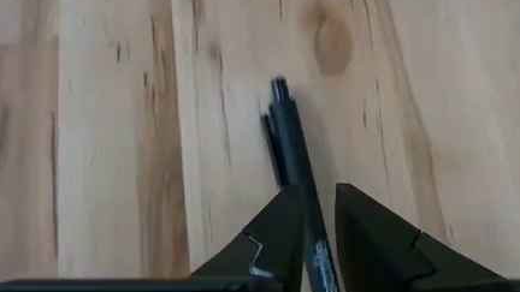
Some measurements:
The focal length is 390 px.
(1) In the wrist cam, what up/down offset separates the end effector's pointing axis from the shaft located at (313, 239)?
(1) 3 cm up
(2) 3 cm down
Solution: (2)
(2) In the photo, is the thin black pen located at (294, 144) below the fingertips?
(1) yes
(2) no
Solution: (2)
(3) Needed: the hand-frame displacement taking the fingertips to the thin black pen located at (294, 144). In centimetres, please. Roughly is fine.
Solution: 1 cm left, then 0 cm up, then 4 cm forward
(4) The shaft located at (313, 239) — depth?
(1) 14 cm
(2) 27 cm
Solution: (1)
